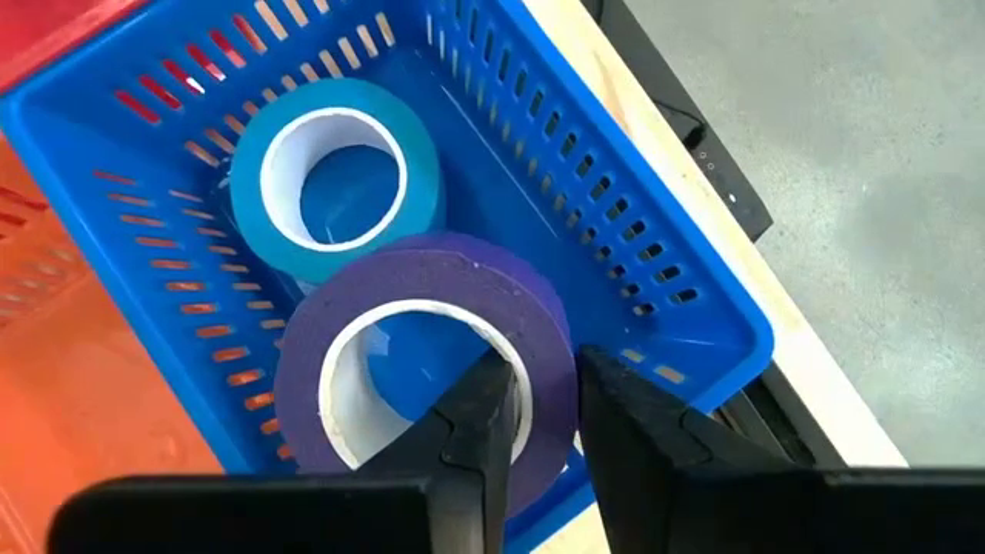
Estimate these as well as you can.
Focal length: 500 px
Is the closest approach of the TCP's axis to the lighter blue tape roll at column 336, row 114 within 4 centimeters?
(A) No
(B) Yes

(A) No

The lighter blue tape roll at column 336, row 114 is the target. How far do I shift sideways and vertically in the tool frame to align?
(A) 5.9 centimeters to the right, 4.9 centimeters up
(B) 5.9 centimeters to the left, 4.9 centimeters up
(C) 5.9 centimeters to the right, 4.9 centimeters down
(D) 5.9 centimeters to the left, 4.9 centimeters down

(B) 5.9 centimeters to the left, 4.9 centimeters up

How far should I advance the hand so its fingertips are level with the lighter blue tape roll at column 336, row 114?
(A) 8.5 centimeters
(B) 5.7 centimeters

(B) 5.7 centimeters

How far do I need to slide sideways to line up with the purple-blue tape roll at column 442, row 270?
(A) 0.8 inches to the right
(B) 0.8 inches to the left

(B) 0.8 inches to the left

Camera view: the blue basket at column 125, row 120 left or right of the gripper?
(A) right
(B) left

(B) left

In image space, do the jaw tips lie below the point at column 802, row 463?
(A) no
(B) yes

(A) no

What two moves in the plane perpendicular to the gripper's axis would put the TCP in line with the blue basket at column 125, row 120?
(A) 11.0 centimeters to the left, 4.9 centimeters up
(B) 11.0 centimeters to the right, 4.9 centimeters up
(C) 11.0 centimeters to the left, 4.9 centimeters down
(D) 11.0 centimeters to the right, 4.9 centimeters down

(A) 11.0 centimeters to the left, 4.9 centimeters up

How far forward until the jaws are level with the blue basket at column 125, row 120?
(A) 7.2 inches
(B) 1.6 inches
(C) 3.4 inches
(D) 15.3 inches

(B) 1.6 inches

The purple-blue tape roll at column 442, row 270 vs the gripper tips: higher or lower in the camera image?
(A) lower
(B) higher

(B) higher

